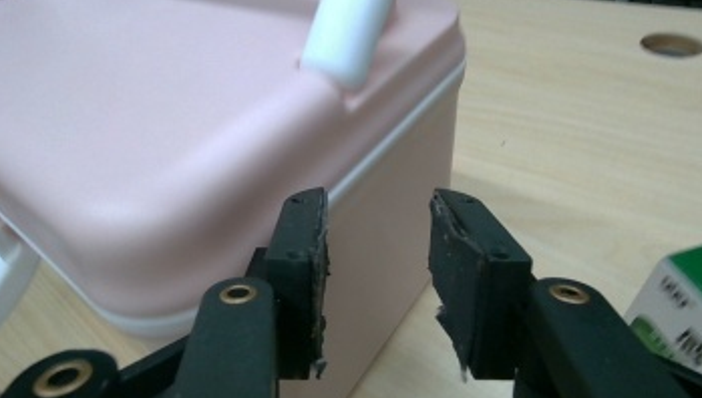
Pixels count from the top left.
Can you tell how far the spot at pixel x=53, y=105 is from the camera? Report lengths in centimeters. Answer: That's 12.7 cm.
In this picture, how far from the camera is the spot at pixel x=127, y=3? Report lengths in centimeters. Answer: Roughly 18.5 cm from the viewpoint.
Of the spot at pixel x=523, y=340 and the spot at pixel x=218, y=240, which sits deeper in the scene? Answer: The spot at pixel x=218, y=240, by depth.
